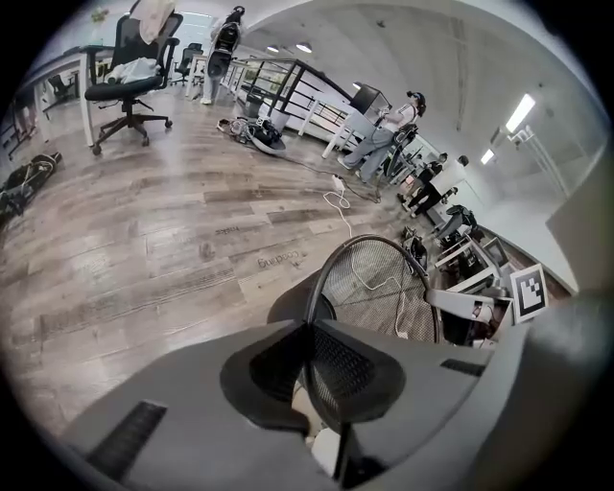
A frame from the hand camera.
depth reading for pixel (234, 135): 105 centimeters
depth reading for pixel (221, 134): 101 centimeters
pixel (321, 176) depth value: 140 centimeters
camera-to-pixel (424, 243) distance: 225 centimeters
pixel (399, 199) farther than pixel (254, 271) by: 251 centimeters
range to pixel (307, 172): 131 centimeters
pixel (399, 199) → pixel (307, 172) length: 287 centimeters
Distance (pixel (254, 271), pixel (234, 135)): 130 centimeters
